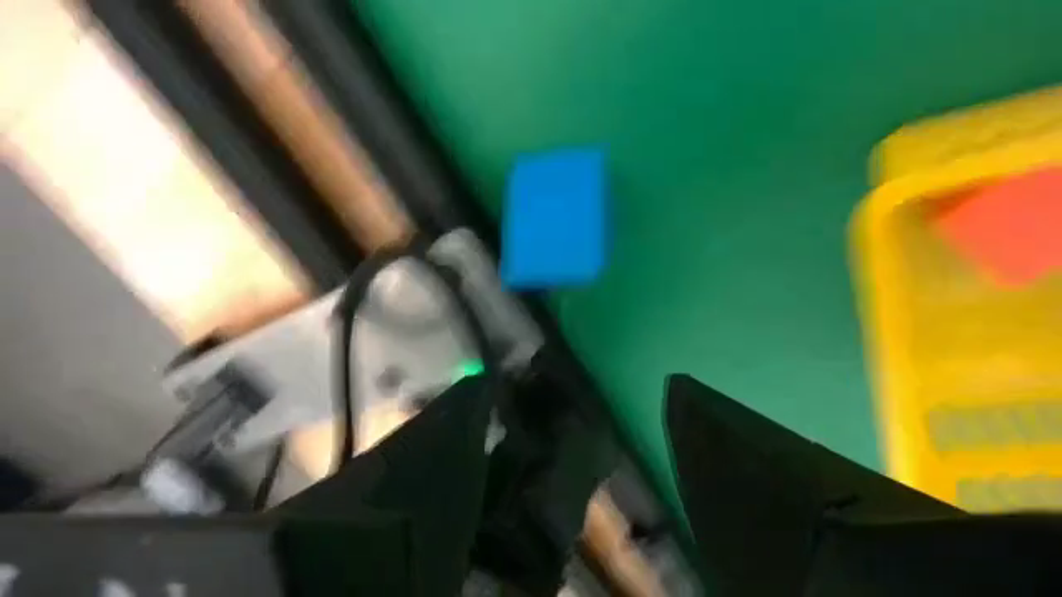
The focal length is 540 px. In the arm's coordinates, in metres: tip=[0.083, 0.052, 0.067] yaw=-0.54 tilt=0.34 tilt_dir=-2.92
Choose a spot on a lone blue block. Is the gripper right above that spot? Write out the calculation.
Lone blue block: at (553, 216)
Spot straight below the gripper: (623, 247)
Offset right in the image ≈ -0.019 m
Offset up in the image ≈ 0.013 m
Image right, in the arm's axes = (cos(yaw), sin(yaw)) = (cos(-0.54), sin(-0.54)) = (0.858, -0.514)
Image up, in the arm's axes = (-sin(yaw), cos(yaw)) = (0.514, 0.858)
Move = offset right · image right + offset up · image up = -0.019 · (0.858, -0.514) + 0.013 · (0.514, 0.858) = (-0.010, 0.021) m
New position = tip + move = (0.083, 0.052) + (-0.010, 0.021) = (0.073, 0.073) m
Distance to move = √((-0.010)² + 0.021²) = 0.023 m
Lined up (within 0.02 m)? 0.023 ≥ 0.02, so no
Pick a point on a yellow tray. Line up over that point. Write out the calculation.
Yellow tray: at (973, 315)
Spot straight below the gripper: (623, 247)
Offset right in the image ≈ 0.092 m
Offset up in the image ≈ -0.003 m
Image right, in the arm's axes = (cos(yaw), sin(yaw)) = (cos(-0.54), sin(-0.54)) = (0.858, -0.514)
Image up, in the arm's axes = (-sin(yaw), cos(yaw)) = (0.514, 0.858)
Move = offset right · image right + offset up · image up = 0.092 · (0.858, -0.514) + (-0.003) · (0.514, 0.858) = (0.077, -0.050) m
New position = tip + move = (0.083, 0.052) + (0.077, -0.050) = (0.160, 0.002) m
Distance to move = √(0.077² + (-0.050)²) = 0.092 m
Lined up already (within 0.02 m)? 0.092 ≥ 0.02, so no
